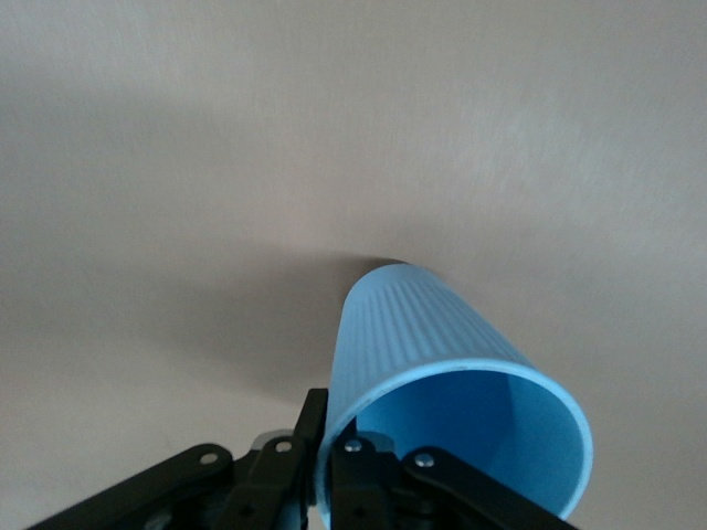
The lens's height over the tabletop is 20.6 centimetres.
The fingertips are 6.5 centimetres off the tabletop.
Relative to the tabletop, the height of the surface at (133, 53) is 0.0 centimetres.
